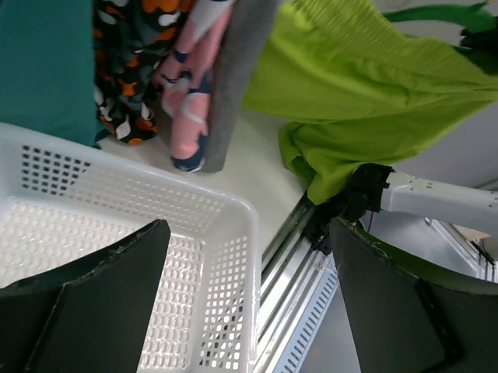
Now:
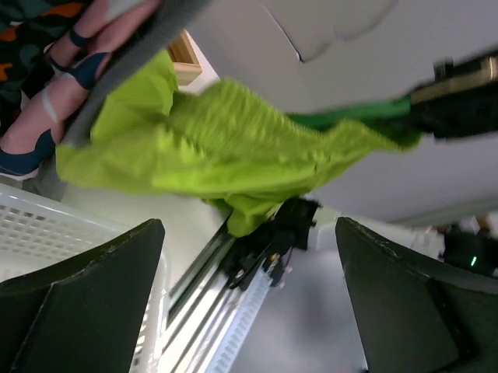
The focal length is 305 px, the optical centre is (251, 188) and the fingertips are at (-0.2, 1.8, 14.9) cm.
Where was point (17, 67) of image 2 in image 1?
[139, 84]
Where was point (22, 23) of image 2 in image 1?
[142, 51]
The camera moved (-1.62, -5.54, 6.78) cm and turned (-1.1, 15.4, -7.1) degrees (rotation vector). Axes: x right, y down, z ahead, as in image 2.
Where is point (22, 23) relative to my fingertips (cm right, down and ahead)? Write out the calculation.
Match in image 1: (142, 51)
Lens distortion: small
Without the rotation = (142, 51) rotated by (1.1, -15.4, 7.1) degrees = (58, 4)
Parallax in x = 58 − 22 = 36 px
Pixels from centre = 58 − 251 = -193 px
Depth = (focal length × move right − pixels from centre × move ahead) ÷ parallax = (305 × (-1.62) − (-193) × 6.78) ÷ 36 = (-494.1 − (-1308.54)) ÷ 36 = 814.44 ÷ 36 = 22.6 cm
Right of the camera ≈ -17.2 cm
Down from the camera ≈ -12.3 cm
From the fingertips = (right, down, depth) − fingertips = (-17.2, -12.3, 22.6) − (-0.2, 1.8, 14.9) = (-17.0, -14.1, 7.7) cm
If I closed now, would that point be between the fingertips? no
